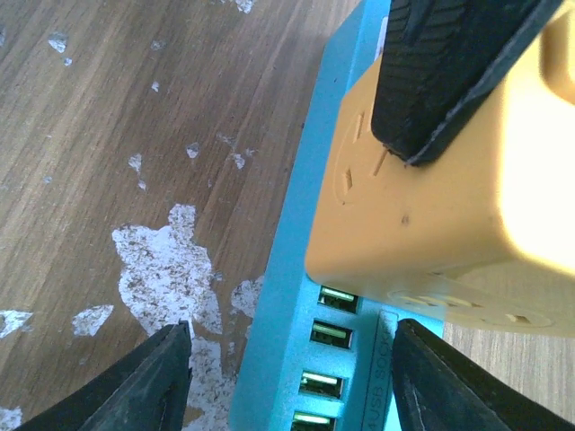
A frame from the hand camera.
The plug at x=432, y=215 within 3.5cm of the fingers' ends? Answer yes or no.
no
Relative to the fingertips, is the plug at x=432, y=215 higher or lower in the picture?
higher
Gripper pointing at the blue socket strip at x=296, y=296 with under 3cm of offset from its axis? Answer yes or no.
yes
